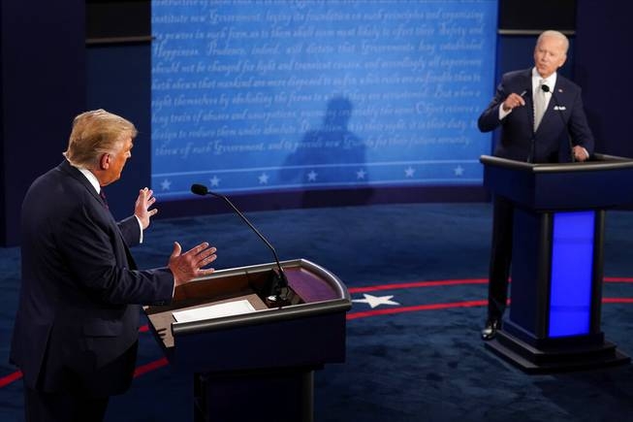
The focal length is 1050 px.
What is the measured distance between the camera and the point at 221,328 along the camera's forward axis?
318 cm

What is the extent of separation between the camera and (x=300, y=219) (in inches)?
360

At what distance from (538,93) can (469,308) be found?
1.56 meters

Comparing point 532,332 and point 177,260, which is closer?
point 177,260

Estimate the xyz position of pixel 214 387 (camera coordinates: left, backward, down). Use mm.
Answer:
(325, -3338, 563)

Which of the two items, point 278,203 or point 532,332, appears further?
point 278,203

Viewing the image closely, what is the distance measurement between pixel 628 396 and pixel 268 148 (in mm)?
4938

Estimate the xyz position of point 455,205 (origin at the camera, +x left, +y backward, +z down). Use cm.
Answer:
(-132, -993, -6)

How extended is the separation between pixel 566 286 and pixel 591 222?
36 centimetres

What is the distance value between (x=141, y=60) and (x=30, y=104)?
1039 mm

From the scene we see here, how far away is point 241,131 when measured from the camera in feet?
30.5

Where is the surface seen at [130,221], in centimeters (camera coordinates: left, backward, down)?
(67, -374, 4)

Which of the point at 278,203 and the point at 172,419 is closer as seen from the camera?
the point at 172,419

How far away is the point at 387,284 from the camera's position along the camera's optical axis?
7148mm

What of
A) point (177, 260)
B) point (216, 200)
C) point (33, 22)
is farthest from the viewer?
point (216, 200)

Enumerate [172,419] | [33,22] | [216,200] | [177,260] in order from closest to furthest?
[177,260], [172,419], [33,22], [216,200]

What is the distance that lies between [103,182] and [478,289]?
4.25 meters

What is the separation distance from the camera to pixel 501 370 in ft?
18.1

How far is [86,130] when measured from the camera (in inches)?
125

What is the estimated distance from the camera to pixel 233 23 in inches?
357

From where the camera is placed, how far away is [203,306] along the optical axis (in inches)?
141

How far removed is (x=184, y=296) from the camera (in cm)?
368

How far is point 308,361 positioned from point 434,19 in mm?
6854
